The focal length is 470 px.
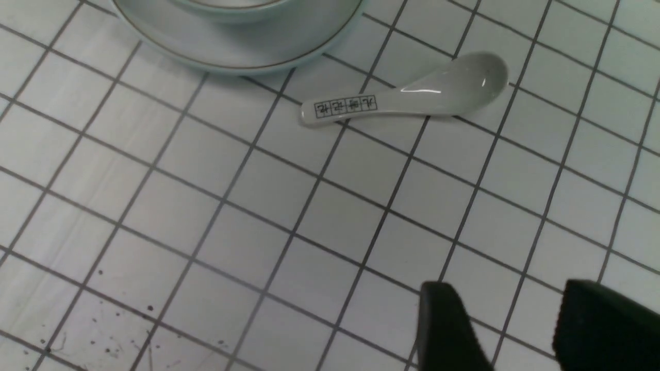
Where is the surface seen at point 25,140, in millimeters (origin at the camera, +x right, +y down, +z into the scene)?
(-192, -33, 287)

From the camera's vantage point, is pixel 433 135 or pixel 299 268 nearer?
pixel 299 268

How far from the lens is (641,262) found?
313 mm

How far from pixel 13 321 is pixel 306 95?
219 millimetres

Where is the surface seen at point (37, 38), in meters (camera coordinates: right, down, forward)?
(-0.195, -0.100, 0.301)

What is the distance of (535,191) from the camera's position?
0.316 metres

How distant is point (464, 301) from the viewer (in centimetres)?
29.4

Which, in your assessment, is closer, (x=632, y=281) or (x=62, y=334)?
(x=62, y=334)

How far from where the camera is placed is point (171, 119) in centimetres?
29.9

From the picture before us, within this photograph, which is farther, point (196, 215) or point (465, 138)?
point (465, 138)

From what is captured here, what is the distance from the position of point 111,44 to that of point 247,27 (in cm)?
8.9

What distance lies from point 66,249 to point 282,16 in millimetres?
196

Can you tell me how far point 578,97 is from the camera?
335 millimetres

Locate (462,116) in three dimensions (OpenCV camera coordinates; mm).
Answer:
(84, -53, 322)

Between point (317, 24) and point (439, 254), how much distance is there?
0.171m

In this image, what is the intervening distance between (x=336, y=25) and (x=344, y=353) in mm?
210

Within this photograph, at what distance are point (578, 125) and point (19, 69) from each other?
0.373 metres

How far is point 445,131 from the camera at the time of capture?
12.52 inches

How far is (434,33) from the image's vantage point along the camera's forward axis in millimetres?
334

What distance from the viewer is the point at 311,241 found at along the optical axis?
0.959 feet

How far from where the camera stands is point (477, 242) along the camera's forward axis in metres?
0.304
